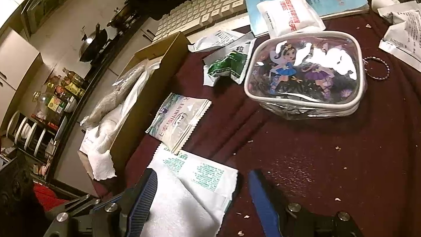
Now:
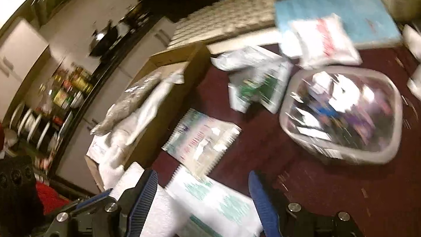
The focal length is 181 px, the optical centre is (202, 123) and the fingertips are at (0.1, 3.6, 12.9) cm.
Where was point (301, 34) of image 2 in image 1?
[269, 13]
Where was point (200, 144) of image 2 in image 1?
[176, 121]
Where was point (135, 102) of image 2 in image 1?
[121, 94]
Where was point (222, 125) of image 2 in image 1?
[196, 102]
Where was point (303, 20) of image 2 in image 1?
[270, 0]
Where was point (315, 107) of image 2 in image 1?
[277, 70]
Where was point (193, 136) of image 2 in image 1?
[170, 115]
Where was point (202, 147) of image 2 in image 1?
[177, 123]
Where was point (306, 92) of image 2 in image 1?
[268, 59]
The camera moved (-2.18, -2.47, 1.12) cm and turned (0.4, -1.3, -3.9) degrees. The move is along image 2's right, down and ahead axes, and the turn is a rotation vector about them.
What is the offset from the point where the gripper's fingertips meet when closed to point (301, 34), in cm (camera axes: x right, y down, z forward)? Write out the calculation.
Match in image 1: (269, 13)
Lens distortion: too large to triangulate
Depth by eye ≈ 17.6 cm
Right of the camera ≈ 12.0 cm
Down from the camera ≈ -10.8 cm
From the fingertips = (right, down, depth) - fingertips = (12.0, -10.8, 17.6) - (0.1, 3.6, 12.9) = (11.9, -14.4, 4.7) cm
If I closed now, would that point be between the fingertips? no
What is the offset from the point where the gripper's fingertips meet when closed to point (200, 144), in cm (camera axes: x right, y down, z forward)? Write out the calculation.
Match in image 1: (176, 121)
Lens distortion: small
Corrected for the turn = (176, 121) rotated by (-0.4, 1.3, 3.9) degrees = (180, 121)
Parallax in y = 121 - 144 = -23 px
Pixels from centre = 121 - 123 = -2 px
Depth = (focal length · move down - pixels from centre · move ahead) / parallax = (181 · (-2.47) - (-2) · 1.12) / (-23) = (-447.07 - (-2.24)) / (-23) = -444.83 / (-23) = 19.3 cm
Right of the camera = (x - centre x) · depth / focal length = (200 - 202) · 19.3 / 181 = -0.2 cm
Down from the camera = (y - centre y) · depth / focal length = (144 - 123) · 19.3 / 181 = 2.2 cm
From the fingertips = (right, down, depth) - fingertips = (-0.2, 2.2, 19.3) - (0.1, 3.6, 12.9) = (-0.3, -1.4, 6.4) cm
If I closed now, would that point be between the fingertips? no
